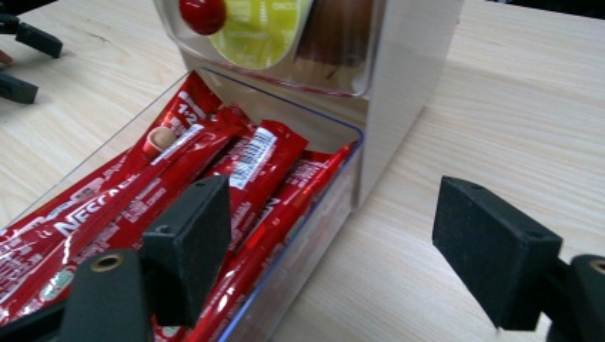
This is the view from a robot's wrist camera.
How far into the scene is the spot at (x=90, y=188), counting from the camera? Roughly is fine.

16 cm

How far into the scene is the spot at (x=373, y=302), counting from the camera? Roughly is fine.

18 cm

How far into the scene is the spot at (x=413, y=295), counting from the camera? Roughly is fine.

18 cm

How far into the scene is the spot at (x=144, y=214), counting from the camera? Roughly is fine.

14 cm

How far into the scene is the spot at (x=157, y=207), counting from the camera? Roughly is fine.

14 cm

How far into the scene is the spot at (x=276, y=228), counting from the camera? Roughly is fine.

13 cm

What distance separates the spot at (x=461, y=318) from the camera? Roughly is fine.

17 cm

